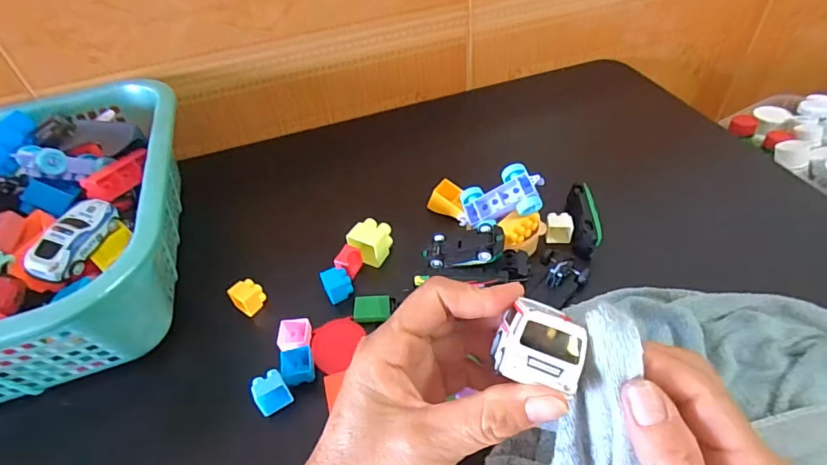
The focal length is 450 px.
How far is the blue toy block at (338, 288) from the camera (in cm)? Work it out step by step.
Endpoints: (329, 268), (344, 300)
Actual span ≈ 2.8 cm
Span in the image = √((344 - 329)² + (300 - 268)²) = 35 px
Depth = focal length × actual span / span in the image = 450 × 2.8 / 35 = 36.0 cm
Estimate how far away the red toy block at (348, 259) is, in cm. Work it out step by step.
Endpoints: (353, 246), (337, 268)
Actual span ≈ 2.2 cm
Span in the image = √((353 - 337)² + (268 - 246)²) = 27 px
Depth = focal length × actual span / span in the image = 450 × 2.2 / 27 = 36.7 cm
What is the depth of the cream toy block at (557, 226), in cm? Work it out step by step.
Endpoints: (562, 212), (562, 244)
Actual span ≈ 2.7 cm
Span in the image = 244 - 212 = 32 px
Depth = focal length × actual span / span in the image = 450 × 2.7 / 32 = 38.0 cm
